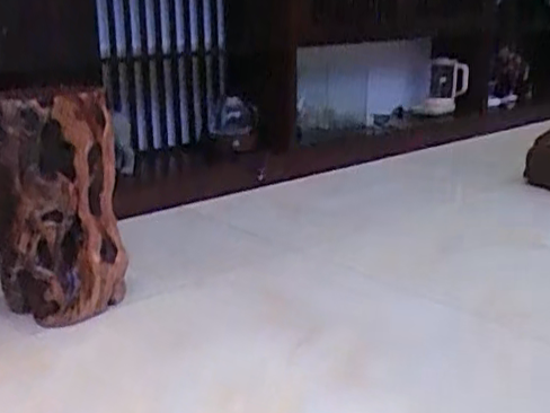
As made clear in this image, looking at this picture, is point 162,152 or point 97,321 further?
point 162,152

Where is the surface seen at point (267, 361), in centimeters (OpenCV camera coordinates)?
(-1.3, 27.0, 121.1)

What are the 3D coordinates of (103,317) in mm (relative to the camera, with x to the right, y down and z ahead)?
(-333, 216, 1335)

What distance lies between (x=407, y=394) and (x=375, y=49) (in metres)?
1.428

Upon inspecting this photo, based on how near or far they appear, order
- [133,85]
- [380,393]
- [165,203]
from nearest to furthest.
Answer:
[380,393] → [165,203] → [133,85]

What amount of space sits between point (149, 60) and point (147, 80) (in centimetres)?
7.5

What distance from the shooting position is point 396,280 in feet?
4.931

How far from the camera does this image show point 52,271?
1.275m

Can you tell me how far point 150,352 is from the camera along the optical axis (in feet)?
4.098

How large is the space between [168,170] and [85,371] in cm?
128.7

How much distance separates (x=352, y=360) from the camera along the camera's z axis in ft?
3.796

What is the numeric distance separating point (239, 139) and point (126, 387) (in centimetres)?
128.3

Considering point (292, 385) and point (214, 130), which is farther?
point (214, 130)

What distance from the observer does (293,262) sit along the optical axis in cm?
167.4

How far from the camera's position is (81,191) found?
129.8 centimetres

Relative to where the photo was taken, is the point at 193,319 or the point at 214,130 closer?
the point at 193,319

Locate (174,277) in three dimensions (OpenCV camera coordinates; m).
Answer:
(-0.233, 0.163, 1.596)

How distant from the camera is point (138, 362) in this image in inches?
48.85

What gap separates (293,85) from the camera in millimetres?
2658

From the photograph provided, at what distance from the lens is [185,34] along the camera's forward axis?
2511mm

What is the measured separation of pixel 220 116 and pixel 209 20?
479 millimetres

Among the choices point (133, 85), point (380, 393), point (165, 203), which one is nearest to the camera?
point (380, 393)

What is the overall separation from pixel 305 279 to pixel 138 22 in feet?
3.976
